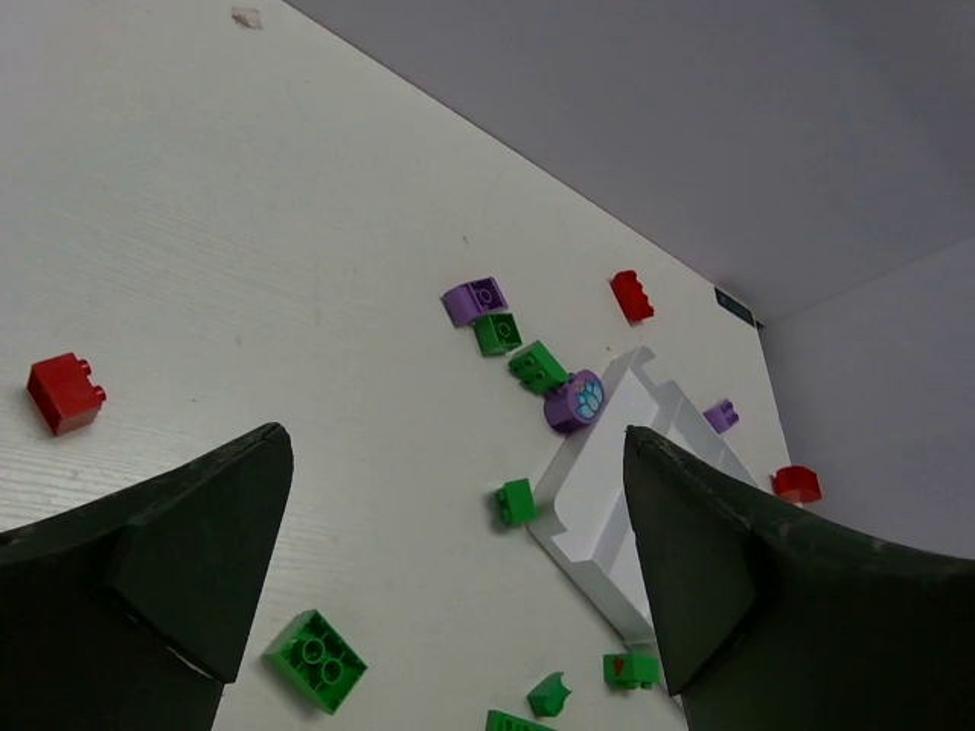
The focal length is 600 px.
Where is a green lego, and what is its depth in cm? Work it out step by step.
Pixel: (310, 654)
Edges: (284, 628), (348, 692)
Size in the image = √((348 − 284)² + (692 − 628)²) = 91 px
Actual size ≈ 5.2 cm
Depth = focal length × actual size / size in the image = 600 × 5.2 / 91 = 34.3 cm
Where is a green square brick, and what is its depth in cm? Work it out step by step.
Pixel: (495, 331)
Edges: (490, 314), (503, 353)
Size in the image = √((503 − 490)² + (353 − 314)²) = 41 px
Actual size ≈ 3.7 cm
Depth = focal length × actual size / size in the image = 600 × 3.7 / 41 = 54.1 cm
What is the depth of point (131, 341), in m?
0.353
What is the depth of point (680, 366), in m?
0.753
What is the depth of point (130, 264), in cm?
36.9
